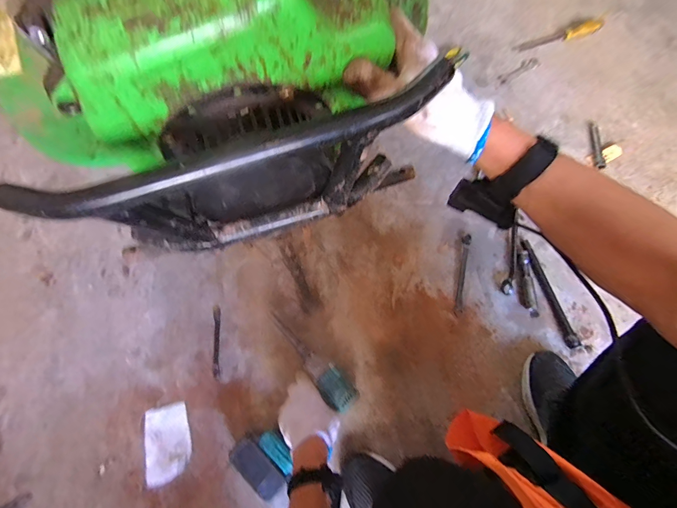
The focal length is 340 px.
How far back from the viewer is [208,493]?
0.644m

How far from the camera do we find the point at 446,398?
0.708m

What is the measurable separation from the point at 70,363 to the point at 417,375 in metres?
0.728

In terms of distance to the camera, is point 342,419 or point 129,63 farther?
point 342,419

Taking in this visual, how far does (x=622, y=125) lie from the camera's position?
99.5 centimetres

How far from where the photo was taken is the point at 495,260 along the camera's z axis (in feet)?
2.656

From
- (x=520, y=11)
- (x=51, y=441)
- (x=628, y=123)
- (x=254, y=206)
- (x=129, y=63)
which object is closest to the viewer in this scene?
(x=129, y=63)

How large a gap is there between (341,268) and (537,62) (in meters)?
0.960

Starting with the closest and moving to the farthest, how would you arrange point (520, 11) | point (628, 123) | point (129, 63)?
point (129, 63) < point (628, 123) < point (520, 11)

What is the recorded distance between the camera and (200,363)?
28.34 inches

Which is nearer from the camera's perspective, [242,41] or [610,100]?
[242,41]

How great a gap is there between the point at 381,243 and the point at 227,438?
1.759 feet

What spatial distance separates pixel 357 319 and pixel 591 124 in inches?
35.97

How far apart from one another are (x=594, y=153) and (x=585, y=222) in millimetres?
834

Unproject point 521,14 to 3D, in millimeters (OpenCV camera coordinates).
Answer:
(642, -839, 1188)

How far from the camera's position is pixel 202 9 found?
0.720ft

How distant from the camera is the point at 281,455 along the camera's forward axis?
0.608 metres

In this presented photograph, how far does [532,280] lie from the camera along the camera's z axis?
784 millimetres

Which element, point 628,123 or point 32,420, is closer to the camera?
point 32,420

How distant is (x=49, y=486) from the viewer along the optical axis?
63.1 centimetres

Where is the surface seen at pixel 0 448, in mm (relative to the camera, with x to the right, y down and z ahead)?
(-641, 370, 643)

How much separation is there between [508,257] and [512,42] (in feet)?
2.838

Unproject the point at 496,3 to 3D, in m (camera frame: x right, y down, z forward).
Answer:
(0.549, -0.866, 1.175)
